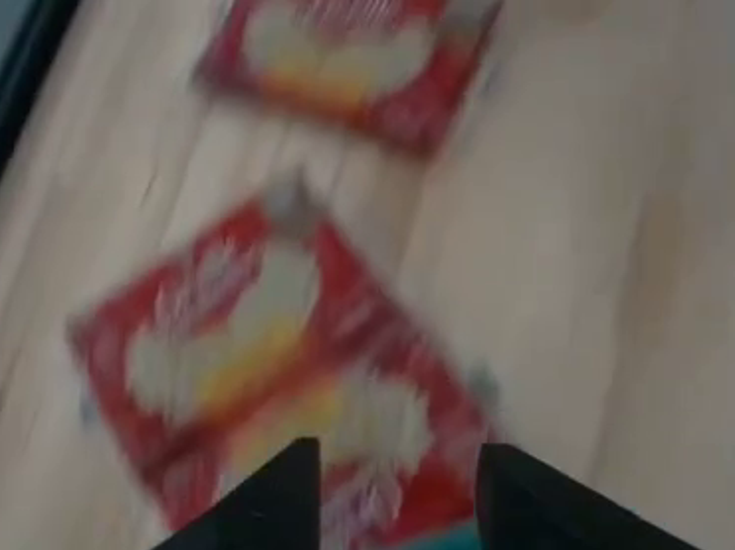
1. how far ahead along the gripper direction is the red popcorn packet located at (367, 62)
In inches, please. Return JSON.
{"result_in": 12}
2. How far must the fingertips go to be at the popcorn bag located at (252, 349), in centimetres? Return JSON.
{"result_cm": 22}
